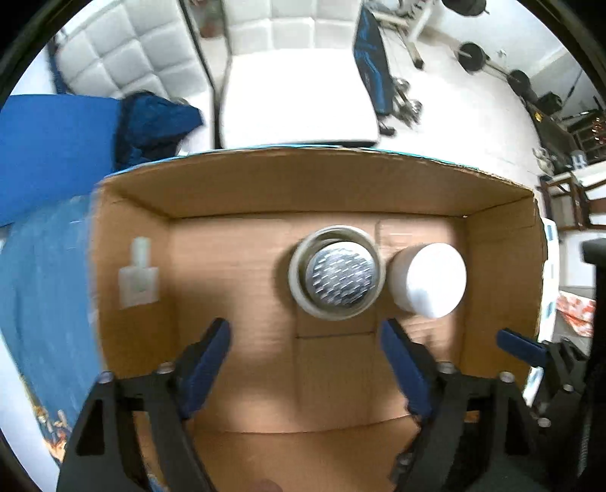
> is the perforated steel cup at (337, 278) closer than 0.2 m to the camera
Yes
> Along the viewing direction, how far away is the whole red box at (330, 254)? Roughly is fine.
I can't spot any whole red box.
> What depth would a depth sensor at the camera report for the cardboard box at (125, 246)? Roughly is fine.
Approx. 0.13 m
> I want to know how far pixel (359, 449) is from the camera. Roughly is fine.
Approx. 0.17 m
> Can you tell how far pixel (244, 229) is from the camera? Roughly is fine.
Approx. 0.20 m
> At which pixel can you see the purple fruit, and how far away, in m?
I don't see a purple fruit.
